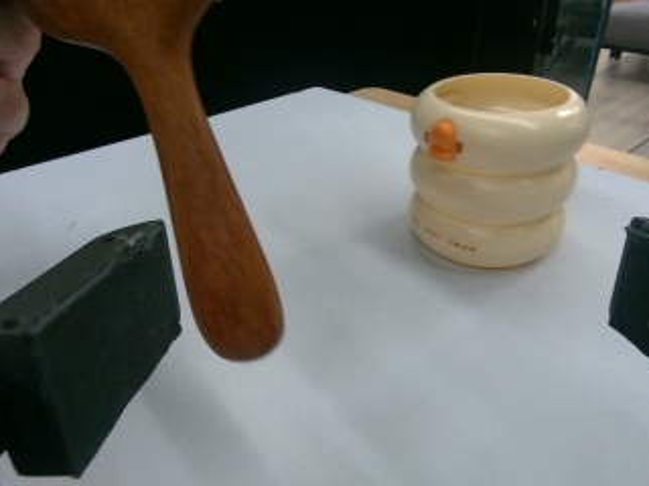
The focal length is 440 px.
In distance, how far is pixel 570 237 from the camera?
0.293 m

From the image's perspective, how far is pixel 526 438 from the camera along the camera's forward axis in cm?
18.1

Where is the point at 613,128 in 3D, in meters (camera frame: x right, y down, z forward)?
(1.539, -0.611, 2.209)

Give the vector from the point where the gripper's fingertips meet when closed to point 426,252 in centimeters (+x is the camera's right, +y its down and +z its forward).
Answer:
(5.1, 0.0, 18.3)

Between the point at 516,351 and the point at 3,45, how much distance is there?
25.5cm

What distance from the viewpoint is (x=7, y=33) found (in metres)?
0.168

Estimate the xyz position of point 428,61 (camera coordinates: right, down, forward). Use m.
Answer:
(0.286, -0.494, 1.176)

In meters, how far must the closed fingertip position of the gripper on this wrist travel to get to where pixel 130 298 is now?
0.062

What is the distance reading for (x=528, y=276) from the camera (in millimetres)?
265

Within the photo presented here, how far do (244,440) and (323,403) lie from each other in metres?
0.038

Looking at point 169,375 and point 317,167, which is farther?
point 317,167

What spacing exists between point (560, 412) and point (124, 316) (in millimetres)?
191

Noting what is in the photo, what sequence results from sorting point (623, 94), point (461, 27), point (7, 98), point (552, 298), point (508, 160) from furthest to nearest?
point (623, 94)
point (461, 27)
point (552, 298)
point (508, 160)
point (7, 98)

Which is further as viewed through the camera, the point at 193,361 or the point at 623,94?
the point at 623,94

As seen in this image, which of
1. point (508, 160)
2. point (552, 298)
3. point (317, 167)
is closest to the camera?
point (508, 160)

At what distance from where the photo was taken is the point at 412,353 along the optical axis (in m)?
0.226

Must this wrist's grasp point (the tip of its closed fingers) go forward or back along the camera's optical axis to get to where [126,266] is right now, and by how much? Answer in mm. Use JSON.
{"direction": "back", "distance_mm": 37}

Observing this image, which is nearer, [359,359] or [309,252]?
[359,359]

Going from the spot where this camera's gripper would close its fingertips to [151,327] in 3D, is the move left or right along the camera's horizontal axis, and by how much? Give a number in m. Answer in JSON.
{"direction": "left", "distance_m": 0.049}

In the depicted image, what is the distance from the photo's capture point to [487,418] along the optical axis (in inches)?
7.52

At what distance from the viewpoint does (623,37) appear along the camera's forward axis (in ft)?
8.675

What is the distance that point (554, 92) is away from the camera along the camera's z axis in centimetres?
25.7

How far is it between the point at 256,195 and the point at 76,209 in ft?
0.491

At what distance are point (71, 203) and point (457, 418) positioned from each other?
1.175 feet

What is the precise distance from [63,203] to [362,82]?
31.48 inches

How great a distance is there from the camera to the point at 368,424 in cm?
19.5

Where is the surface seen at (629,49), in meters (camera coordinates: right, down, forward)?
(1.984, -1.262, 2.682)
